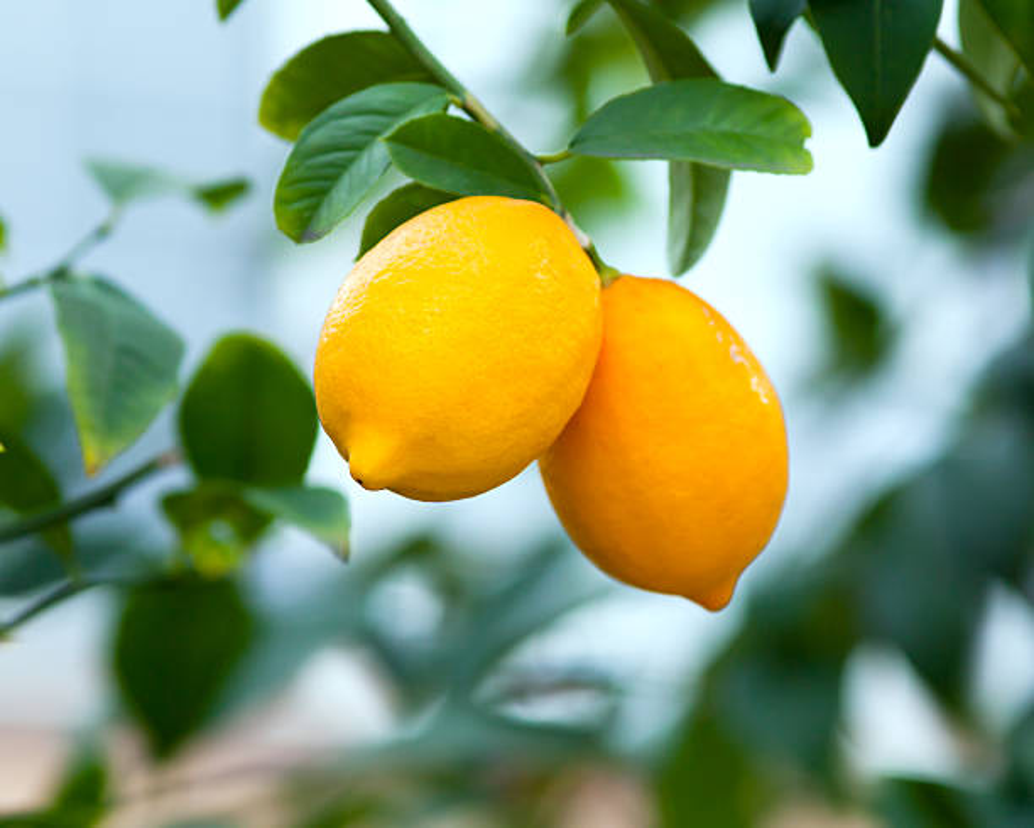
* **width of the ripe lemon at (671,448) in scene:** 5.7 cm
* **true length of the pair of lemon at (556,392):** 10.9 cm
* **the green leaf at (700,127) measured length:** 5.0 cm
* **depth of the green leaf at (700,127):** 41.0 cm
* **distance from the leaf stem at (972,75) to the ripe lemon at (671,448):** 12.4 cm
